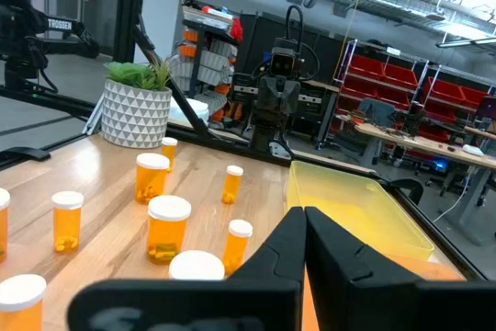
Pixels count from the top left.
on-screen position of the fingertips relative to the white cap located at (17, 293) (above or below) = above
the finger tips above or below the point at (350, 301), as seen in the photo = above
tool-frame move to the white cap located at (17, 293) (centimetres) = left: 17, then down: 9, then forward: 5
